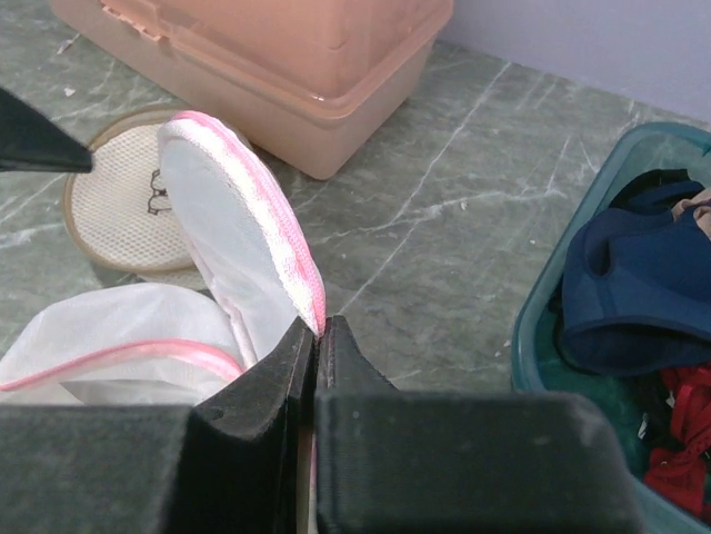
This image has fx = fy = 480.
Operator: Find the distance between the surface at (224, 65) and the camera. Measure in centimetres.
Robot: Around 40.2 cm
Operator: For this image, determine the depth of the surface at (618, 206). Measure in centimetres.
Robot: Around 43.2 cm
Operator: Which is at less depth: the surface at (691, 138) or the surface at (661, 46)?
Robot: The surface at (691, 138)
